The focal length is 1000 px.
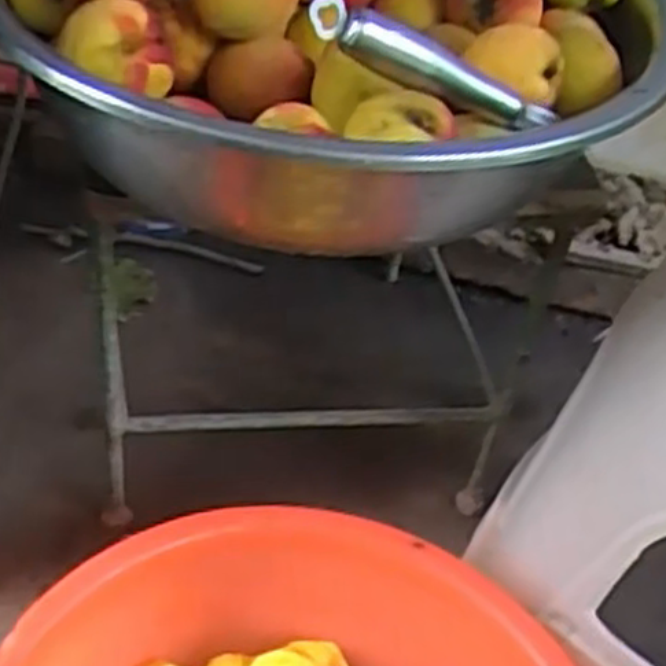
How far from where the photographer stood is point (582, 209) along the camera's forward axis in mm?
594

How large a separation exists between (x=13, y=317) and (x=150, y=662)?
387 mm

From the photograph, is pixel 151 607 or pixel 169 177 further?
pixel 151 607

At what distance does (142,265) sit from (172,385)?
0.146 metres

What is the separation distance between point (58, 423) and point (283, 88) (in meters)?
0.418

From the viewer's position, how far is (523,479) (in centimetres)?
67.3

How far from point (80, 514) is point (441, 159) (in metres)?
0.456

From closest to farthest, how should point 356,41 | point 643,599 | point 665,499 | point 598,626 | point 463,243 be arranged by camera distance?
1. point 356,41
2. point 665,499
3. point 598,626
4. point 643,599
5. point 463,243

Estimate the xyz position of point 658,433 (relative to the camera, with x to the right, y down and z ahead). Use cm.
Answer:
(17.3, 5.4, 54.6)

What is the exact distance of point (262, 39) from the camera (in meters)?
0.498

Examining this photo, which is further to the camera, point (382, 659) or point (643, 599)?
point (643, 599)

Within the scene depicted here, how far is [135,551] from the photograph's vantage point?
61.4 cm

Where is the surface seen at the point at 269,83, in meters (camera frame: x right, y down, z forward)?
(-0.033, -0.127, 0.512)

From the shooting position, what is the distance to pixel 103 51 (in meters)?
0.445

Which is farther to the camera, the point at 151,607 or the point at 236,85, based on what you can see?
the point at 151,607

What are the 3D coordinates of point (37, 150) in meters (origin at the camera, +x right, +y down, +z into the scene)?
(-0.302, -0.187, 1.015)

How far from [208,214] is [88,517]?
33.7cm

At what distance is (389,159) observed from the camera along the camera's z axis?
16.15 inches

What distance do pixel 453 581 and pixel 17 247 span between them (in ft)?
1.821

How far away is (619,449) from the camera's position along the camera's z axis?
22.45 inches

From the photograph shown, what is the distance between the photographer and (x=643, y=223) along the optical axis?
99.5cm

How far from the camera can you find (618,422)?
0.572m

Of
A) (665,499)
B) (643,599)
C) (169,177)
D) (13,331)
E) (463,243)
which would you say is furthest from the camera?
(463,243)
